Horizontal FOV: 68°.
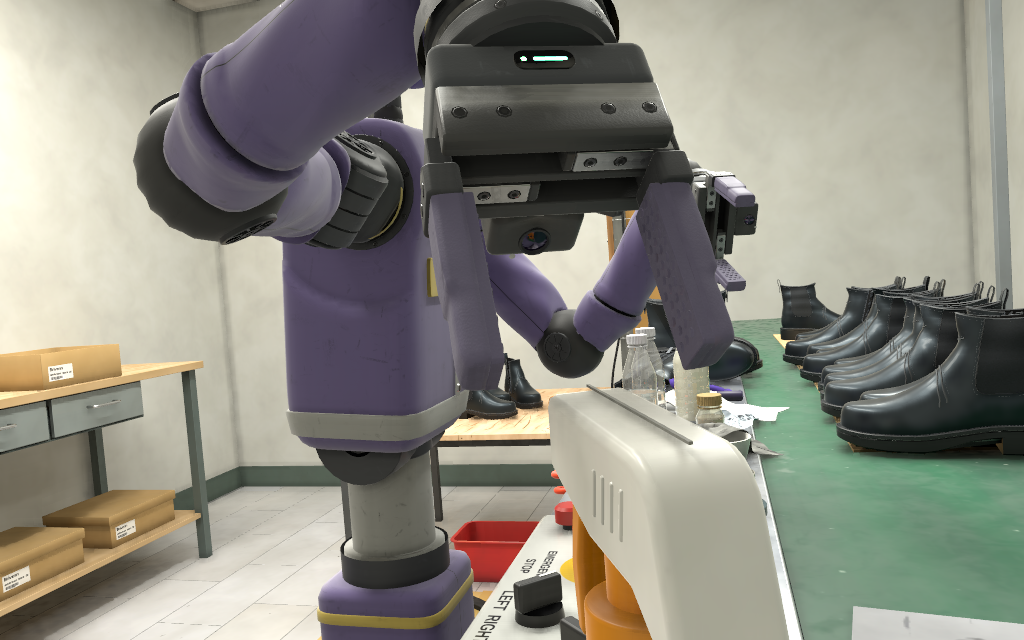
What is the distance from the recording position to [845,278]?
11.802ft

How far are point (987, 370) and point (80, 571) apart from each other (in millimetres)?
2827

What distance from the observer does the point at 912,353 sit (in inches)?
45.51

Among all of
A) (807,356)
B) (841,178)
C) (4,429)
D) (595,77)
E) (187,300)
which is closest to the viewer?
(595,77)

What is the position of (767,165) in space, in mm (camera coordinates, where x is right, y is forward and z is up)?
(1218, 3649, 737)

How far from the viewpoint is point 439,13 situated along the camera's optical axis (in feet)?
0.801

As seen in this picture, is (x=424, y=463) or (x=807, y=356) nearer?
(x=424, y=463)

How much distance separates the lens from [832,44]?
3.540m

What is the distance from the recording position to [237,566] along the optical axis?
10.402ft

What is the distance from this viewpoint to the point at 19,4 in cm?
323.4

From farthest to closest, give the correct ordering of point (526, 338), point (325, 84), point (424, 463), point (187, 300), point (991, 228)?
1. point (187, 300)
2. point (991, 228)
3. point (526, 338)
4. point (424, 463)
5. point (325, 84)

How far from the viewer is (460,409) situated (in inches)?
34.48

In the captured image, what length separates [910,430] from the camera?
0.976 m

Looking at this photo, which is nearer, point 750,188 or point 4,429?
point 4,429

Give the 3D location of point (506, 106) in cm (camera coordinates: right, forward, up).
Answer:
(-0.2, 22.1, 6.2)

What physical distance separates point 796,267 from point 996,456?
283.2 cm

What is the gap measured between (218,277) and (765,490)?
4.105 m

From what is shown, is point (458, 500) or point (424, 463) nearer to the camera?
point (424, 463)

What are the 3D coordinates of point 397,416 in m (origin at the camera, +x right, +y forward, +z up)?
(-0.112, 0.746, -0.094)

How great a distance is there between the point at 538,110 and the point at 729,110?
372.7 centimetres

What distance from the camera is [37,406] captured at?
8.227 feet

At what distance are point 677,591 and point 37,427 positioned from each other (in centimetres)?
285.9

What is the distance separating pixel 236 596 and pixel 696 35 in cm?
318.4
